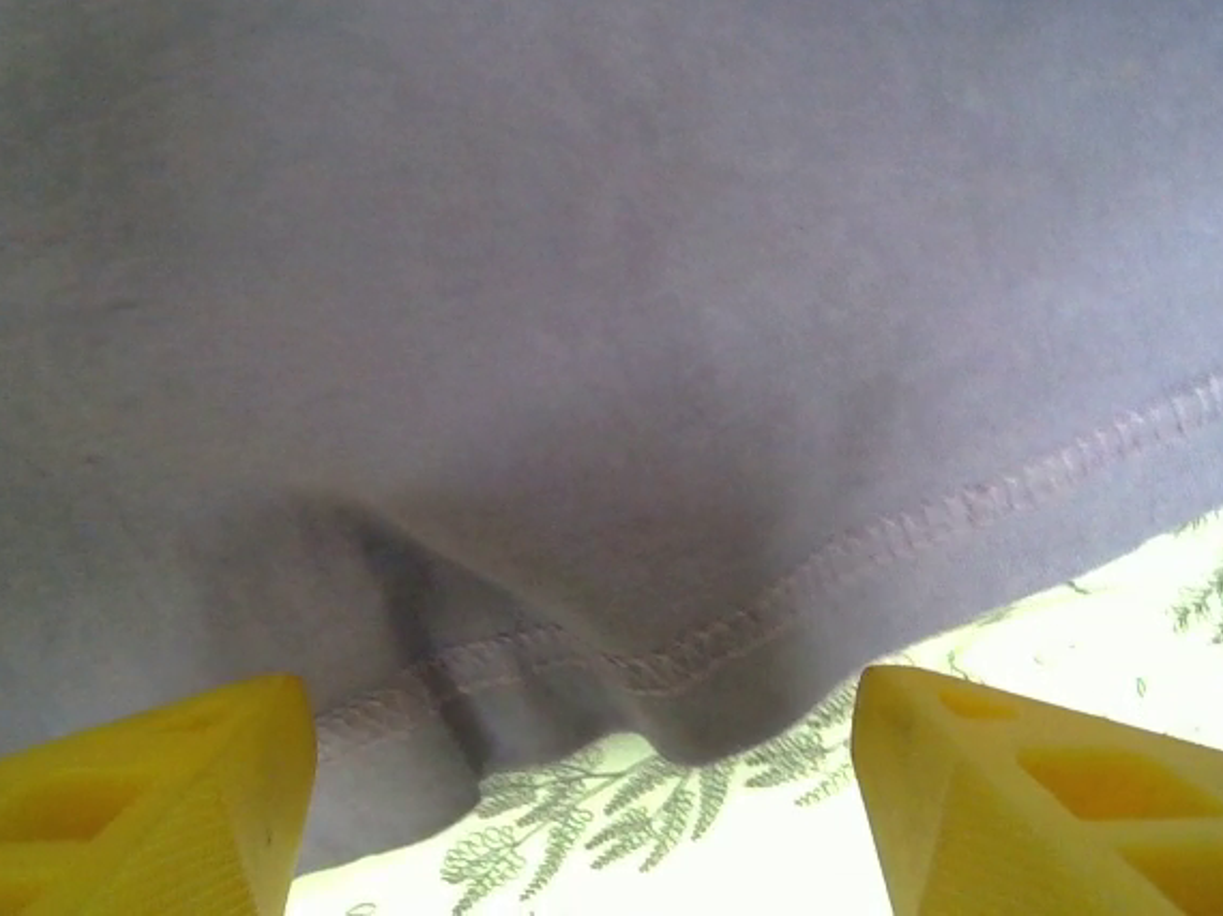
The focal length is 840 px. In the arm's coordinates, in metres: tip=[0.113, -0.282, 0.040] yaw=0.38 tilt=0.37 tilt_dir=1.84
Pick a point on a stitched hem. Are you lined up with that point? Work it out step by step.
Stitched hem: pixel (904, 530)
Where the gripper would land: (574, 632)
Offset right in the image: about 0.048 m
Offset up in the image: about 0.013 m
Image right, in the arm's axes = (cos(yaw), sin(yaw)) = (cos(0.38), sin(0.38)) = (0.929, 0.371)
Image up, in the arm's axes = (-sin(yaw), cos(yaw)) = (-0.371, 0.929)
Move = offset right * image right + offset up * image up = 0.048 * (0.929, 0.371) + 0.013 * (-0.371, 0.929) = (0.040, 0.030) m
New position = tip + move = (0.113, -0.282) + (0.040, 0.030) = (0.153, -0.252) m
Distance to move = sqrt(0.040^2 + 0.030^2) = 0.050 m
Lined up (within 0.02 m)? 0.050 >= 0.02, so no
